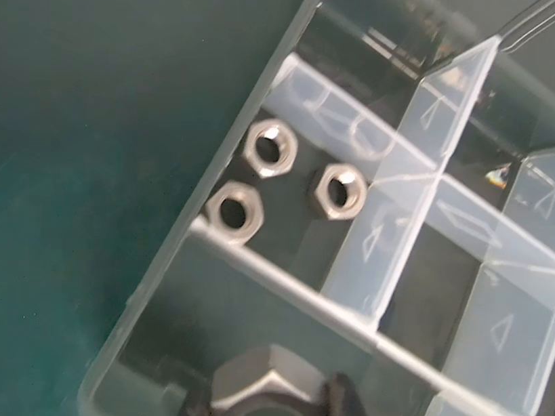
What distance is the point at (404, 190) from the camera at? Round it. Write numbers in words.
Answer:
eighteen centimetres
Estimate how far from the lens the point at (536, 259) is. Round it. Write numbers in words.
Answer:
twenty centimetres
Tell me how far into the scene the point at (464, 70) sits, measured from the camera. Round it. Write numbers in words.
Answer:
nineteen centimetres
